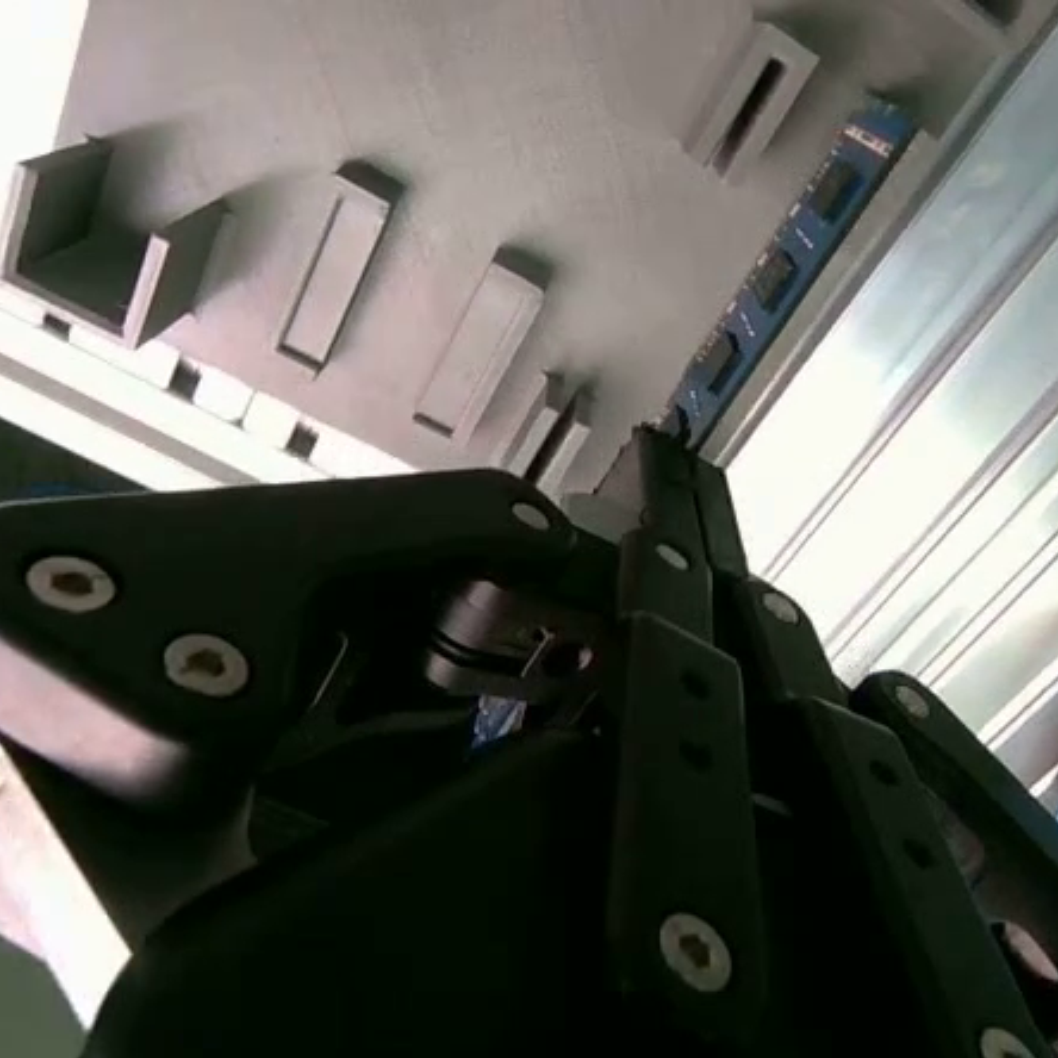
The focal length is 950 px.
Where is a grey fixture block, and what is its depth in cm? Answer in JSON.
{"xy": [368, 191], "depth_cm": 24.8}
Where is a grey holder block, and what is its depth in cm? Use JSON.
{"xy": [117, 279], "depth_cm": 25.7}
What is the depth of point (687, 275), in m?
0.27
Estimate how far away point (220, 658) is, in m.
0.07
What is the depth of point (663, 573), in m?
0.12
